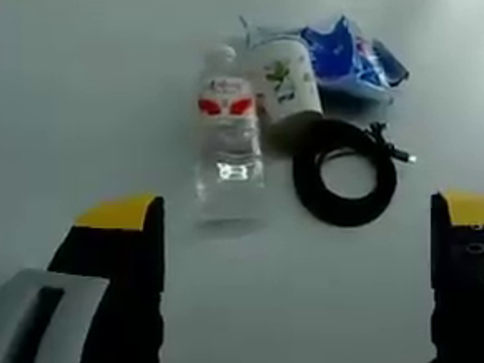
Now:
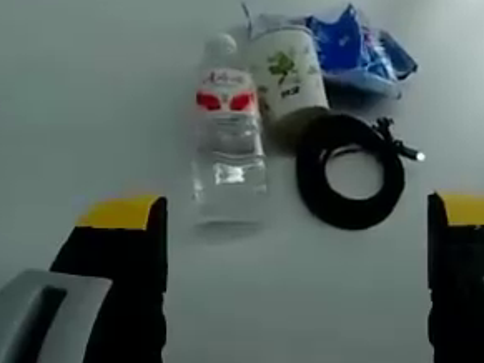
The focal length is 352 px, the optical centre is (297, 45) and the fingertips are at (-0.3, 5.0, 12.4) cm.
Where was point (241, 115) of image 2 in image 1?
[240, 119]
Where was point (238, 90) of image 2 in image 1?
[237, 96]
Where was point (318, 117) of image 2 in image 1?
[312, 121]
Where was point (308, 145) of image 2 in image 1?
[303, 148]
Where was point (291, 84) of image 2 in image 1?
[287, 90]
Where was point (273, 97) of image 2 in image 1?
[270, 102]
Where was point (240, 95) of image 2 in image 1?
[239, 101]
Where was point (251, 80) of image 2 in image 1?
[249, 87]
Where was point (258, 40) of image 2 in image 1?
[255, 50]
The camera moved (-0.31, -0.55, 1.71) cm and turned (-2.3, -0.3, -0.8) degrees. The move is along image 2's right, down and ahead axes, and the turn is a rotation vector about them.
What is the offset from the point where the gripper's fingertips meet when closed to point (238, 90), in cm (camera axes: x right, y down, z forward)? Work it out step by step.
Match in image 1: (237, 96)
Lens distortion: small
Corrected for the turn = (237, 96) rotated by (2.3, 0.3, 0.8) degrees = (239, 81)
Shift in y = 81 − 90 = -9 px, too small to triangulate
Depth by eye ≈ 27.0 cm
Right of the camera = (x − centre x) × depth ÷ focal length = (238 − 297) × 27.0 ÷ 352 = -4.5 cm
Down from the camera = (y − centre y) × depth ÷ focal length = (90 − 45) × 27.0 ÷ 352 = 3.5 cm
From the fingertips = (right, down, depth) − fingertips = (-4.5, 3.5, 27.0) − (-0.3, 5.0, 12.4) = (-4.2, -1.5, 14.6) cm
Between the fingers? no
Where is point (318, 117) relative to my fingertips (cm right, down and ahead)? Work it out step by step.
Match in image 1: (312, 121)
Lens distortion: small
Corrected for the turn = (312, 121) rotated by (2.3, 0.3, 0.8) degrees = (313, 107)
Shift in y = 107 − 117 = -10 px
Pixels from centre = 107 − 45 = 62 px
Depth = (focal length × move down − pixels from centre × move ahead) ÷ shift = (352 × (-0.55) − 62 × 1.71) ÷ (-10) = (-193.6 − 106.02) ÷ (-10) = -299.62 ÷ (-10) = 30.0 cm
Right of the camera = (x − centre x) × depth ÷ focal length = (318 − 297) × 30.0 ÷ 352 = 1.8 cm
Down from the camera = (y − centre y) × depth ÷ focal length = (117 − 45) × 30.0 ÷ 352 = 6.1 cm
From the fingertips = (right, down, depth) − fingertips = (1.8, 6.1, 30.0) − (-0.3, 5.0, 12.4) = (2.1, 1.1, 17.6) cm
Between the fingers? no
